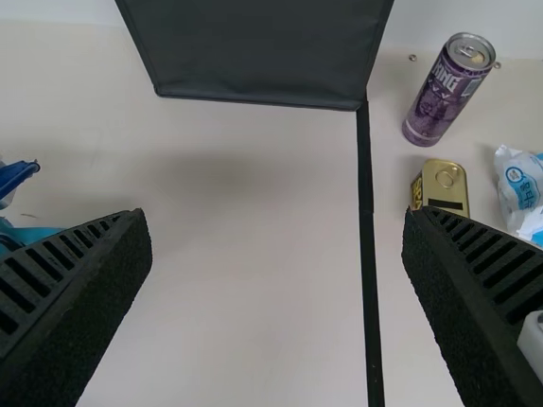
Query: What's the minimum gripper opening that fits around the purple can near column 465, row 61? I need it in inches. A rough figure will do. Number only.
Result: 2
